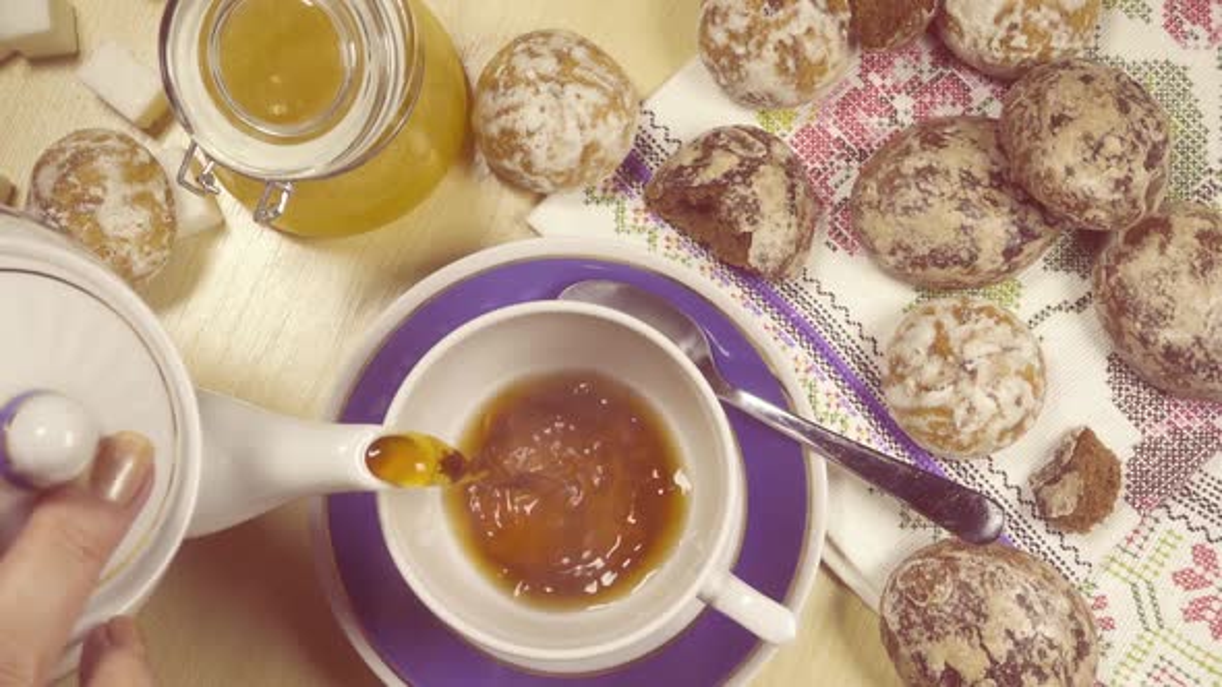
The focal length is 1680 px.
> How far from the camera would you say the metal teaspoon is, in cm?
46.5
> Pick the nearer of the sugar cube seen at x=125, y=85 and the white teacup.
white teacup
> Give me the depth of the cracked glazed cookie seen at x=947, y=207. Use cm.
47.4
> The metal teaspoon seen at x=825, y=441 and the white teacup seen at x=690, y=551: distance, in cm?
5.8
